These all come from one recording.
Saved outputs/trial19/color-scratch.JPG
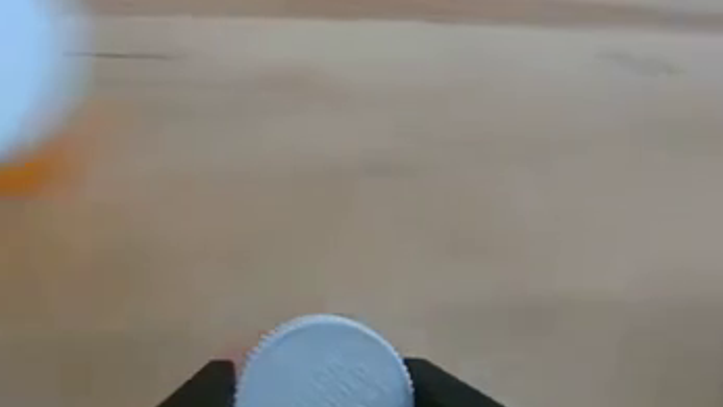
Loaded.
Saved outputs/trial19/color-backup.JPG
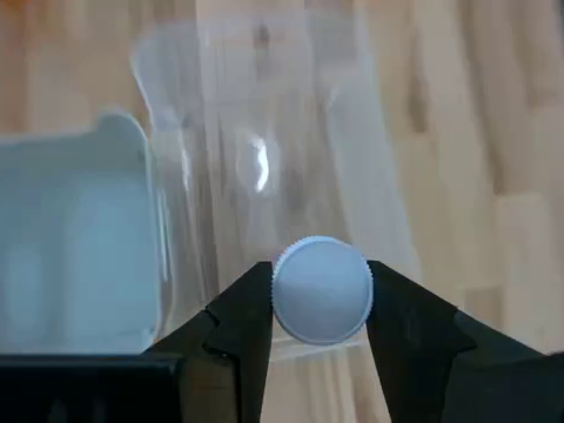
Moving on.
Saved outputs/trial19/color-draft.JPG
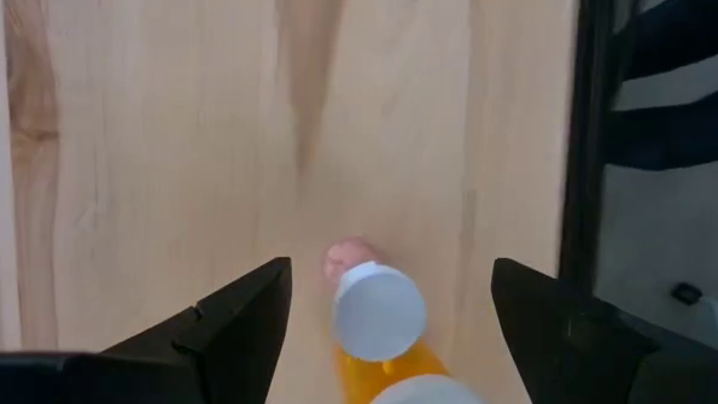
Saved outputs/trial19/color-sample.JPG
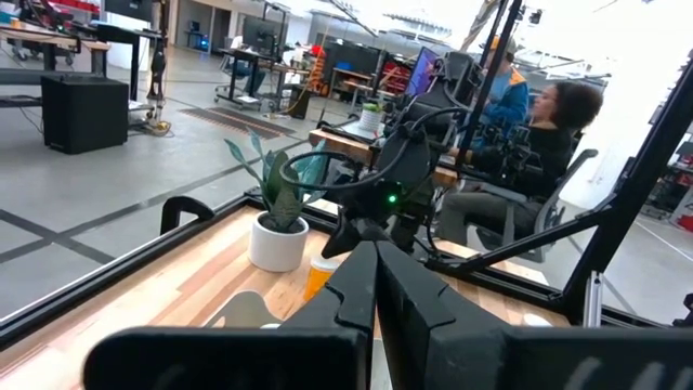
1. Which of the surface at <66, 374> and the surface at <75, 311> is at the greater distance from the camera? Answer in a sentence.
In terms of distance to the camera, between the surface at <66, 374> and the surface at <75, 311> the larger belongs to the surface at <75, 311>.
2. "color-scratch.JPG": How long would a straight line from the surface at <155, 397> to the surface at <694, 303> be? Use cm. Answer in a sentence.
The straight-line distance between the surface at <155, 397> and the surface at <694, 303> is 19.5 cm.
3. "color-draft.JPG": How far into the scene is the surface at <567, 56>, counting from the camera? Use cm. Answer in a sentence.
Along the camera's viewing axis, the surface at <567, 56> is 19.1 cm out.
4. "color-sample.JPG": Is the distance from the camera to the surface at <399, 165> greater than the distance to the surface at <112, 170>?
no
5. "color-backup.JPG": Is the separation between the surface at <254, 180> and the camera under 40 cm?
yes
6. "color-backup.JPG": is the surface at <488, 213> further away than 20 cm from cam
yes
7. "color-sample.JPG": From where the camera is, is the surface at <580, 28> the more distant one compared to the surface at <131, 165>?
yes
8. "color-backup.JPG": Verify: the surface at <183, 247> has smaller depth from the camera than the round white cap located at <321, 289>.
no
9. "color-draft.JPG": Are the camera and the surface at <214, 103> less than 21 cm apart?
yes
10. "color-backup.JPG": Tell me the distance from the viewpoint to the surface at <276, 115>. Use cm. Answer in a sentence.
In camera coordinates, the surface at <276, 115> has a depth of 30.3 cm.
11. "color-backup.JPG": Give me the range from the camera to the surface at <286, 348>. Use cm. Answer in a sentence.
The photo places the surface at <286, 348> at a depth of 27.7 cm.
